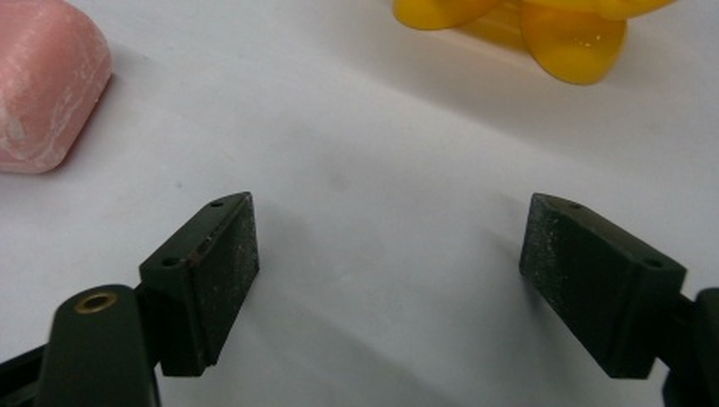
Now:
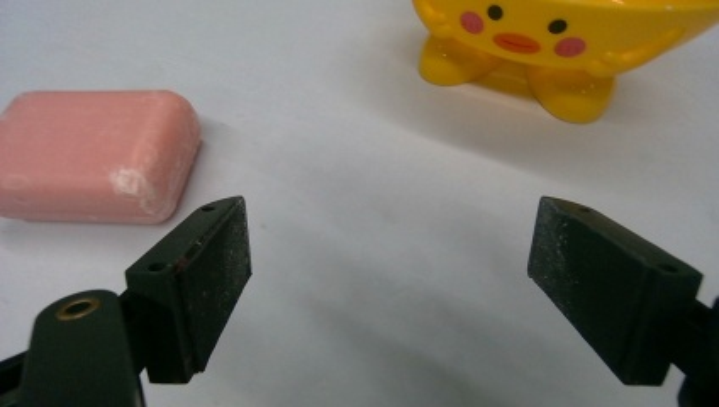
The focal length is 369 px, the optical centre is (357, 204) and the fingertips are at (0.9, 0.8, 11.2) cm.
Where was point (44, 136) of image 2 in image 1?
out of view
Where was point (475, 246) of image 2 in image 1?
[442, 222]
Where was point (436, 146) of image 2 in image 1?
[406, 100]
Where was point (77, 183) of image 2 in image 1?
out of view
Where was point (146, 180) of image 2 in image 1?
[8, 112]
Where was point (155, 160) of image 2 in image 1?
[24, 86]
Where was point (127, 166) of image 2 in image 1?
out of view
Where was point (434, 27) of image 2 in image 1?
out of view
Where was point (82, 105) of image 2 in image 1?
out of view
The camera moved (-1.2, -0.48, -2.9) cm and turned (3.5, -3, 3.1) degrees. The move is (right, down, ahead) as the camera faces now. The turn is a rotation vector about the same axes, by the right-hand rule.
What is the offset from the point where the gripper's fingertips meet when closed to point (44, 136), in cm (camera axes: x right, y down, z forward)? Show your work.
In image 1: out of view, so can't triangulate
Estimated depth ≈ 14.0 cm
Right of the camera = (x - centre x) × depth / focal length = (44 - 357) × 14.0 / 369 = -11.9 cm
Down from the camera = (y - centre y) × depth / focal length = (136 - 204) × 14.0 / 369 = -2.6 cm
Offset = (right, down, depth) - fingertips = (-11.9, -2.6, 14.0) - (0.9, 0.8, 11.2) = (-12.8, -3.4, 2.8) cm
Between the fingers? no
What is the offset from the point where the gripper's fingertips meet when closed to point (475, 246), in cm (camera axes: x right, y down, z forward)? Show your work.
In image 1: (442, 222)
Lens distortion: small
With the camera's turn undone = (442, 222) rotated by (-3.5, 3, -3.1) degrees = (465, 240)
Shift in x = 465 - 475 = -10 px
Pixels from centre = 465 - 357 = 108 px
Depth = (focal length × move right - pixels from centre × move ahead) / shift = (369 × (-1.2) - 108 × (-2.9)) / (-10) = (-442.8 - (-313.2)) / (-10) = -129.6 / (-10) = 13.0 cm
Right of the camera = (x - centre x) × depth / focal length = (475 - 357) × 13.0 / 369 = 4.2 cm
Down from the camera = (y - centre y) × depth / focal length = (246 - 204) × 13.0 / 369 = 1.5 cm
Offset = (right, down, depth) - fingertips = (4.2, 1.5, 13.0) - (0.9, 0.8, 11.2) = (3.3, 0.7, 1.8) cm
Between the fingers? maybe
